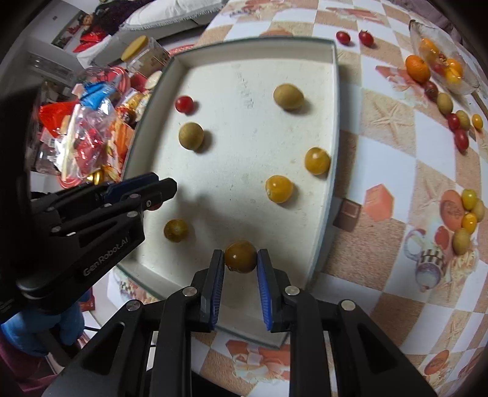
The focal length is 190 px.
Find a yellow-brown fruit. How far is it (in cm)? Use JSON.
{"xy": [240, 256], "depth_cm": 11.6}
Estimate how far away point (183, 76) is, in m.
0.212
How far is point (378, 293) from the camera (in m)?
0.120
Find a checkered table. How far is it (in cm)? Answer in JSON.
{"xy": [390, 170], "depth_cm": 12.4}
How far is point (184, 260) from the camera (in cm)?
18.4
